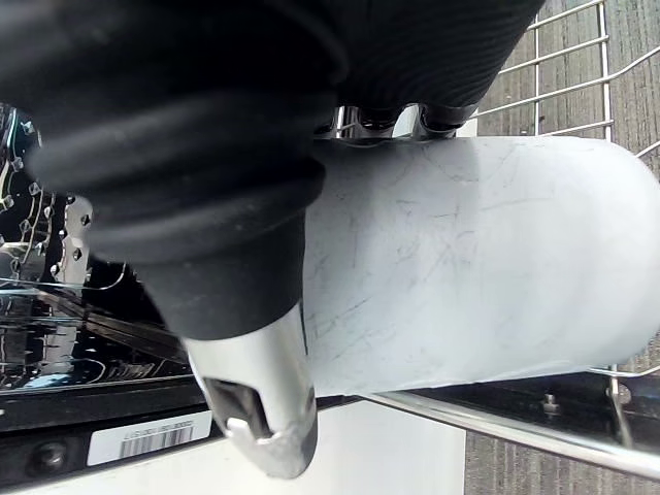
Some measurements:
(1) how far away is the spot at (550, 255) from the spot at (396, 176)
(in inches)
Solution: About 2.0 inches
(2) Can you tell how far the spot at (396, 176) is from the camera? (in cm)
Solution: About 8.7 centimetres
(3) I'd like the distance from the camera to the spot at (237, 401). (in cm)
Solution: About 6.5 centimetres
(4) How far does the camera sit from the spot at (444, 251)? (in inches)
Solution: About 3.3 inches
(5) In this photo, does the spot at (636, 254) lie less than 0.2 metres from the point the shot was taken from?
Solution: Yes
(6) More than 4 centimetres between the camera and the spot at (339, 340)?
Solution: Yes
